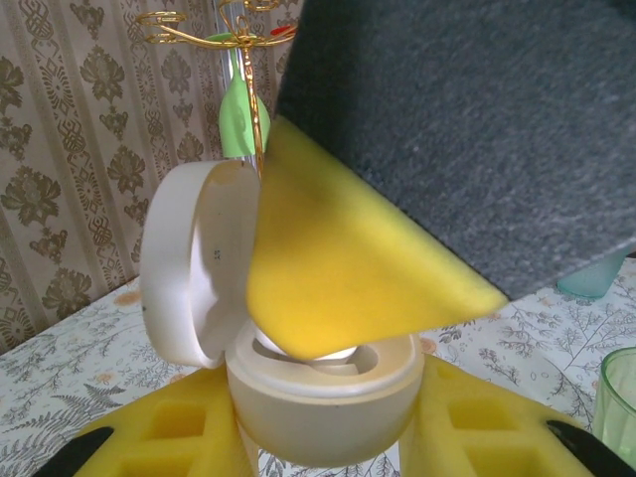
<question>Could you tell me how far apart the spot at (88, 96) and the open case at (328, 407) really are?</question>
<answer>23.6 inches</answer>
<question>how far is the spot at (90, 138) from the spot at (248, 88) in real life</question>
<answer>9.5 inches</answer>
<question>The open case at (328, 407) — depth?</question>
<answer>2.4 inches</answer>
